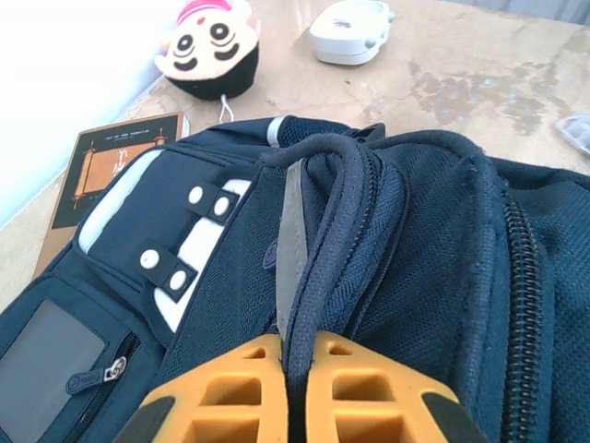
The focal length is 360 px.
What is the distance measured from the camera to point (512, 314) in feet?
0.313

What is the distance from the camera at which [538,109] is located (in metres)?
0.401

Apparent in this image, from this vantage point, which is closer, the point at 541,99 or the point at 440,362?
the point at 440,362

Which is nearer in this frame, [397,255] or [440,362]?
[440,362]

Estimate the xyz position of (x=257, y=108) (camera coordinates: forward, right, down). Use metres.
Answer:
(0.460, -0.043, -0.142)

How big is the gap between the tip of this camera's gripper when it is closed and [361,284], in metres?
0.026

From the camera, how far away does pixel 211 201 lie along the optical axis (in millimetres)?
263

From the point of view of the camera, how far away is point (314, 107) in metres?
0.448

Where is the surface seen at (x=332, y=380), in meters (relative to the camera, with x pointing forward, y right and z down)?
(0.069, 0.008, 0.031)

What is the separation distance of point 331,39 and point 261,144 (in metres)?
0.235

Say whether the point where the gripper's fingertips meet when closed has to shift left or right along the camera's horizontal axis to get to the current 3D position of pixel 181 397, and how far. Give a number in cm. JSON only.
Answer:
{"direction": "left", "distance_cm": 2.0}

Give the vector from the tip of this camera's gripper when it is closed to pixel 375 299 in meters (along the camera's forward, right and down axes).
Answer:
(0.016, 0.025, -0.010)

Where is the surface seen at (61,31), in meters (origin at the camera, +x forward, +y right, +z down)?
(0.428, -0.277, -0.225)

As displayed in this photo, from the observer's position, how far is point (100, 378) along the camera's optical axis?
231 mm

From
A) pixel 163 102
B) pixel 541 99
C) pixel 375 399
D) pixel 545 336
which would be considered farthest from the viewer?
pixel 163 102

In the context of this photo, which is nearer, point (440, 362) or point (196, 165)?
point (440, 362)

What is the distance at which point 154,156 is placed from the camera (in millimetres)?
323

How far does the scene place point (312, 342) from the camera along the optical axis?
7.5cm

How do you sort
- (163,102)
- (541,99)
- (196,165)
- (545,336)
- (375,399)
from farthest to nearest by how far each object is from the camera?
(163,102)
(541,99)
(196,165)
(545,336)
(375,399)

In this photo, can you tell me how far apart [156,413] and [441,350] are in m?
0.068

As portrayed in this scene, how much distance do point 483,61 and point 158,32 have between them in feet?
1.515

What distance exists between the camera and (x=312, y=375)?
0.227 feet

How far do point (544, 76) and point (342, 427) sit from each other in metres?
0.515

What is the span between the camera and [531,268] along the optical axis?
10.0cm

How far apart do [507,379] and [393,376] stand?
0.042 meters

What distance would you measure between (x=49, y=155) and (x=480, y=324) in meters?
0.549

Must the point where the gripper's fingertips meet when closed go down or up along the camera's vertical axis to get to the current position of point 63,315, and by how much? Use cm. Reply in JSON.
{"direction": "down", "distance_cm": 3.7}
